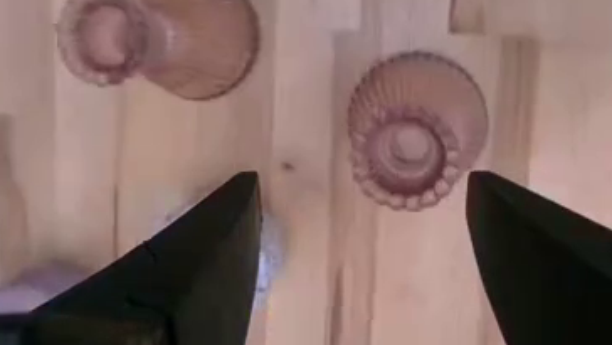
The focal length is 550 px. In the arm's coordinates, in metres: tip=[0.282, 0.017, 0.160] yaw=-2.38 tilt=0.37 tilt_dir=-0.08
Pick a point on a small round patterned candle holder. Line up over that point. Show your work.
Small round patterned candle holder: at (417, 105)
Going straight down, the gripper lands at: (434, 118)
Offset right in the image ≈ -0.009 m
Offset up in the image ≈ 0.007 m
Image right, in the arm's axes = (cos(yaw), sin(yaw)) = (cos(-2.38), sin(-2.38)) = (-0.724, -0.690)
Image up, in the arm's axes = (-sin(yaw), cos(yaw)) = (0.690, -0.724)
Move = offset right × image right + offset up × image up = -0.009 × (-0.724, -0.690) + 0.007 × (0.690, -0.724) = (0.011, 0.001) m
New position = tip + move = (0.282, 0.017) + (0.011, 0.001) = (0.293, 0.018) m
Distance to move = √(0.011² + 0.001²) = 0.011 m
Lined up to begin with (within 0.02 m)? 0.011 < 0.02, so yes
